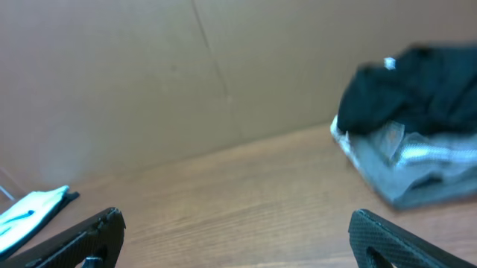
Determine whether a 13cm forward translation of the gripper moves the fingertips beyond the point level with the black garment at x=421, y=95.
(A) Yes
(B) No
(B) No
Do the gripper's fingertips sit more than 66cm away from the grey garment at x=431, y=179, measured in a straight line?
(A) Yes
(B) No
(B) No
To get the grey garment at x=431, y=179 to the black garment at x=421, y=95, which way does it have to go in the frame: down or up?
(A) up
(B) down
(A) up
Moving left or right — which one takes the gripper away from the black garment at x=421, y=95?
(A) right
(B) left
(B) left
